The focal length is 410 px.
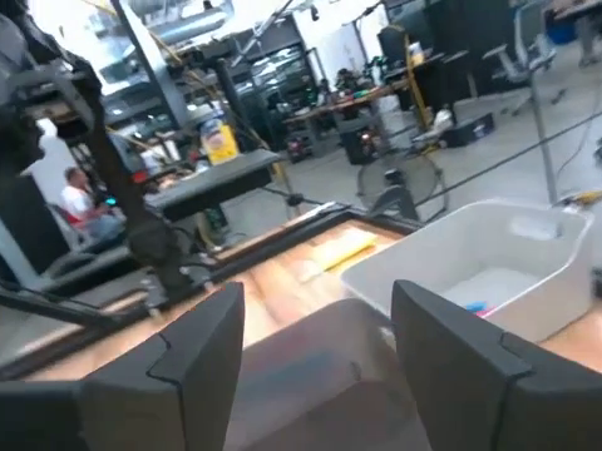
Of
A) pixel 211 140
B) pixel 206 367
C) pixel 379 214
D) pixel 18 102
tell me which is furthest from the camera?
pixel 211 140

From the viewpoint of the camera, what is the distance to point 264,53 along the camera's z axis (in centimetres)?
561.7

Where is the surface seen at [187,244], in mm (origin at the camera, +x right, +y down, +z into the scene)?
(-223, 38, 786)

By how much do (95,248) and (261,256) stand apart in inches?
25.14

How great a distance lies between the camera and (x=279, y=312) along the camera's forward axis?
0.569 metres

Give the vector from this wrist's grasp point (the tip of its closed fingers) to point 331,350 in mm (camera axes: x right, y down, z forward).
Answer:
(22, 94, 258)

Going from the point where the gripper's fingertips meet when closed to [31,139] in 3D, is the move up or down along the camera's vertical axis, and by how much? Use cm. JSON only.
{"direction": "up", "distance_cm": 8.4}

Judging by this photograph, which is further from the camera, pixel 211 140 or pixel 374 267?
pixel 211 140

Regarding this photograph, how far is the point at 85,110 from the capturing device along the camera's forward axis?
0.299m

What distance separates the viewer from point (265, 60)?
5.556 metres

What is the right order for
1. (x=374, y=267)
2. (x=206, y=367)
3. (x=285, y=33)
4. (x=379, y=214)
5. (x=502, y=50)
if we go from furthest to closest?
(x=285, y=33) → (x=502, y=50) → (x=379, y=214) → (x=374, y=267) → (x=206, y=367)

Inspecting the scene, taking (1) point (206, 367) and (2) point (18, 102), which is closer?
(1) point (206, 367)

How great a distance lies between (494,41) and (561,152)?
7.060ft

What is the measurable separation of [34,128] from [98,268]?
2.774 feet

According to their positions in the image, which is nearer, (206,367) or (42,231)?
(206,367)

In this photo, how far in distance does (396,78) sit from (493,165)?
1.982 meters

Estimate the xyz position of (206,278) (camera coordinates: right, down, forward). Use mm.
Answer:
(-179, 100, 754)

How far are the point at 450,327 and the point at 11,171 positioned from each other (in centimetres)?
32.6

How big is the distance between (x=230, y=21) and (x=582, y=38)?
4.975m

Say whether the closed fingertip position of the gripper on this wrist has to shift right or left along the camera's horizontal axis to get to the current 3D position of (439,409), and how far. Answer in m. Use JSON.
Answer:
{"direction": "right", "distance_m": 0.023}

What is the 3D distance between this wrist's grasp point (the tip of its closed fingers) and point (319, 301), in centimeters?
45.7

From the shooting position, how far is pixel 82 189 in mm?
4832

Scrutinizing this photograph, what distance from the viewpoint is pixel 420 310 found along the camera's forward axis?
8.9 centimetres

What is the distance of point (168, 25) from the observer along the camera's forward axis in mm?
5820

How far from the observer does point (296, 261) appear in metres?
0.732

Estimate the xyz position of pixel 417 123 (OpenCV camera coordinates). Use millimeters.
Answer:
(1492, -1321, 5328)

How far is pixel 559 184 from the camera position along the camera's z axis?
2.840 m
